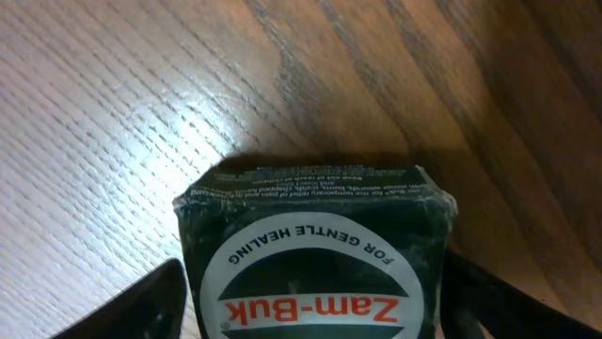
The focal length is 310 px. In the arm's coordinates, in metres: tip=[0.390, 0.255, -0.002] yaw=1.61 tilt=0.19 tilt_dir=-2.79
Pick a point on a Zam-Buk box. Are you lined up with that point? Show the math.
Zam-Buk box: pixel (315, 254)
Going straight down, the gripper lands at: (297, 280)
Offset right in the image ≈ 0.006 m
Offset up in the image ≈ 0.021 m
Image right, in the arm's axes = (cos(yaw), sin(yaw)) = (cos(1.61), sin(1.61)) = (-0.039, 0.999)
Image up, in the arm's axes = (-sin(yaw), cos(yaw)) = (-0.999, -0.039)
Move = offset right × image right + offset up × image up = 0.006 × (-0.039, 0.999) + 0.021 × (-0.999, -0.039) = (-0.021, 0.005) m
Target = tip + move = (0.390, 0.255) + (-0.021, 0.005) = (0.369, 0.260) m
Length of the move = √((-0.021)² + 0.005²) = 0.022 m
Lined up (within 0.02 m)? 0.022 ≥ 0.02, so no
